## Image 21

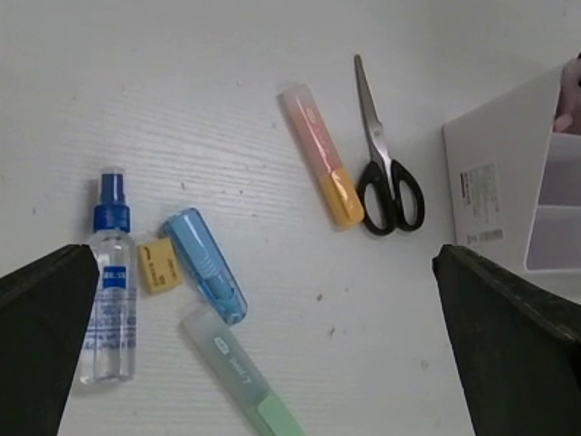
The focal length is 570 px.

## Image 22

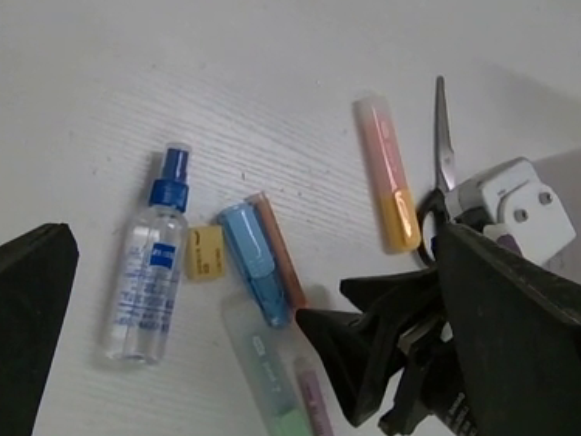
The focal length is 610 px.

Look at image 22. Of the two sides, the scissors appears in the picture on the right.
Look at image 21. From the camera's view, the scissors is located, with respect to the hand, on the right.
